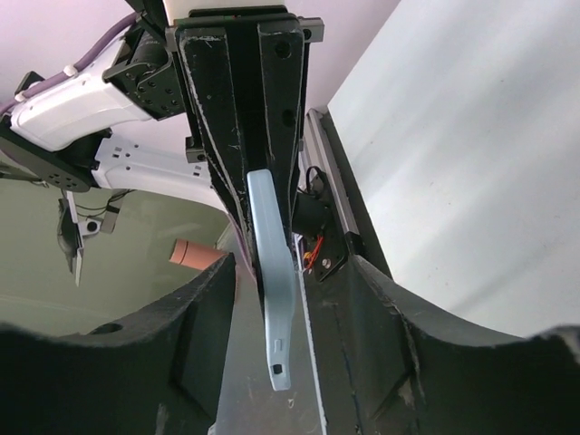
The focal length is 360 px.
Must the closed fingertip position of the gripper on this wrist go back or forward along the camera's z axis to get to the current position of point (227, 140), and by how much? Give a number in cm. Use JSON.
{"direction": "forward", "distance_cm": 3.5}

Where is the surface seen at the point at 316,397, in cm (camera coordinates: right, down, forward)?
(2.9, 22.6, 45.0)

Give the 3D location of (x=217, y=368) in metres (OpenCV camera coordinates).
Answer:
(-0.023, 0.046, 0.108)

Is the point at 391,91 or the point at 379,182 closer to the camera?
the point at 379,182

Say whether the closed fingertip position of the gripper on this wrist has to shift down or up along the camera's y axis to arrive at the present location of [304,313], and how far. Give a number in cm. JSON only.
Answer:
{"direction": "down", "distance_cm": 12.3}

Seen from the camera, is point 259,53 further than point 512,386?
Yes

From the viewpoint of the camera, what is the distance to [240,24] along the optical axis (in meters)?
0.167

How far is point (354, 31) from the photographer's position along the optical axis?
2.138 ft

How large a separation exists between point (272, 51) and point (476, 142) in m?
0.281

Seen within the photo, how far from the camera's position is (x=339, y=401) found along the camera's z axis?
1.352 feet

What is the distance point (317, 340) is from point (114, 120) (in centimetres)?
36.2

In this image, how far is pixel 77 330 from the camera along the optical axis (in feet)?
4.943

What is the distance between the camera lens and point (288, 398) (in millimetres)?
503

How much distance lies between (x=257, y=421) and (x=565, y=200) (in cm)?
51.1

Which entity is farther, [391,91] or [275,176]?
[391,91]

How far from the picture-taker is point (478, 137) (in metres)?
0.366

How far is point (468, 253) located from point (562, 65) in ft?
0.607

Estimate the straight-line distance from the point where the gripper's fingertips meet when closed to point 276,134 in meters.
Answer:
0.073

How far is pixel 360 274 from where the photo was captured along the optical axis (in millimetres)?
117

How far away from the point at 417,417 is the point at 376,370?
0.074 feet

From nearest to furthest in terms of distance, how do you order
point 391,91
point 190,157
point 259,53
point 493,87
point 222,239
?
point 259,53, point 190,157, point 493,87, point 391,91, point 222,239

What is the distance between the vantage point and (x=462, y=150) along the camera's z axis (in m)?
0.378

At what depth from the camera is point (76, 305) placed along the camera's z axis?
1427 millimetres

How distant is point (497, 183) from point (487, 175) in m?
0.016

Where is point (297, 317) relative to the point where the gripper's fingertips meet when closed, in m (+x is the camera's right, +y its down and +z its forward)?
(0.007, 0.134, 0.400)

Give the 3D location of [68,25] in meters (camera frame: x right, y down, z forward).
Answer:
(-0.383, -0.330, 0.594)

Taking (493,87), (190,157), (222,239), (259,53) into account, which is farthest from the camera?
(222,239)
